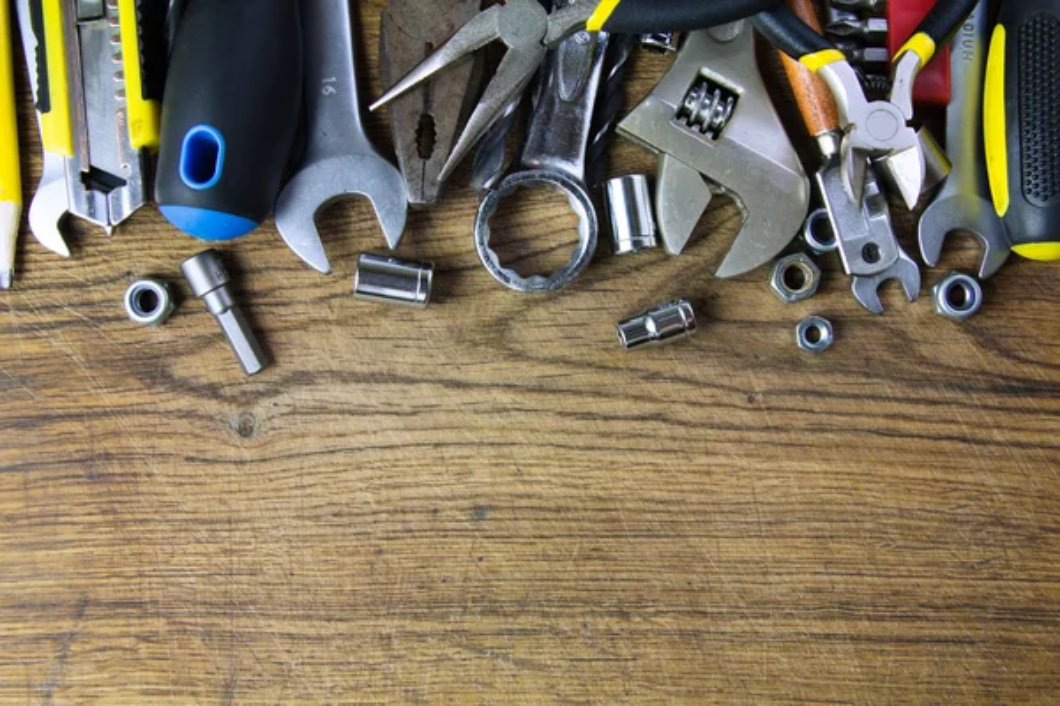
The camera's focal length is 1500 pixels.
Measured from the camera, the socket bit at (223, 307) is 43.5 cm away.
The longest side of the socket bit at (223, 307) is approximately 3.8 cm.
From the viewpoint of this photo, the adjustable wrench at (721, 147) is 44.1 cm away.
